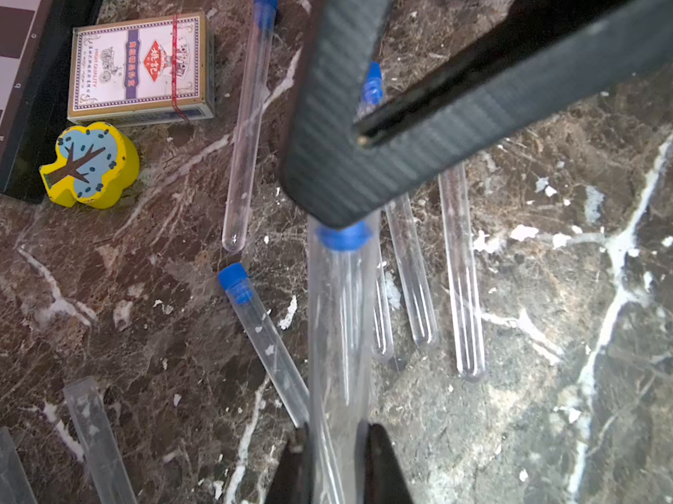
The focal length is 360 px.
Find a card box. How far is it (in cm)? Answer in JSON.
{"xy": [140, 68], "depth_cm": 22.3}
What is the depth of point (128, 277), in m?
0.221
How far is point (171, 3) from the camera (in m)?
0.252
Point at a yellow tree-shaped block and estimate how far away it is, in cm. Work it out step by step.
Location: (87, 166)
Endpoints: (58, 204), (120, 131)
Apparent size = √((120 - 58)² + (204 - 131)²) = 96 px
Actual size ≈ 5.7 cm
Distance = focal length · actual size / apparent size = 360 · 5.7 / 96 = 21.4 cm
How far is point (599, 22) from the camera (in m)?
0.048
